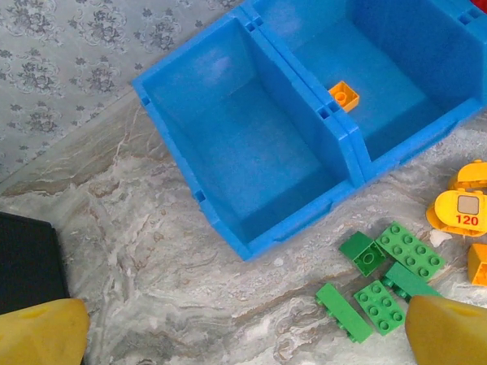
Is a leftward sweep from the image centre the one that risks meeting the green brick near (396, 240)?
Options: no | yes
no
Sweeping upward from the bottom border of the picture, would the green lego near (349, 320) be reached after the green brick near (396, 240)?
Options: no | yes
no
